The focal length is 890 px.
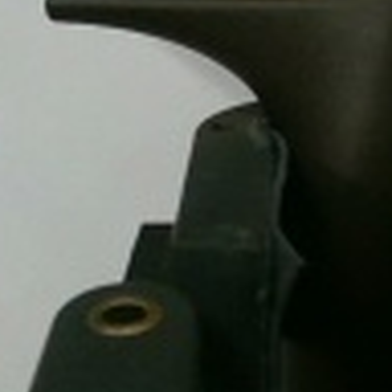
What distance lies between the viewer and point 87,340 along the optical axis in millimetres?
64

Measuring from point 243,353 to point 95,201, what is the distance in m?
0.19

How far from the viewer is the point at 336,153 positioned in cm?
8.1

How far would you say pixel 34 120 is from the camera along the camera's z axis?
0.28m

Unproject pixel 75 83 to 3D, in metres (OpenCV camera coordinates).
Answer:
(-0.038, -0.036, 0.285)

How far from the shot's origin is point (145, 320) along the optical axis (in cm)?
6.6

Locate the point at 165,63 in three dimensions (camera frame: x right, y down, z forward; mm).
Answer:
(-9, -43, 288)

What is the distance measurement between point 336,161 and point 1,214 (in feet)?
0.62

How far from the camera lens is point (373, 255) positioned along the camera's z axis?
0.08 meters

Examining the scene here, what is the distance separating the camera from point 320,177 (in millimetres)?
82

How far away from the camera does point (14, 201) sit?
0.853 ft

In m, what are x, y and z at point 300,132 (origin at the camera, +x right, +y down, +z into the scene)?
(0.010, -0.006, 0.082)

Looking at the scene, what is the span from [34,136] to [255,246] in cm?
21.4

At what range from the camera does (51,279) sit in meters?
0.24

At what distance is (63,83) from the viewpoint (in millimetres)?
286
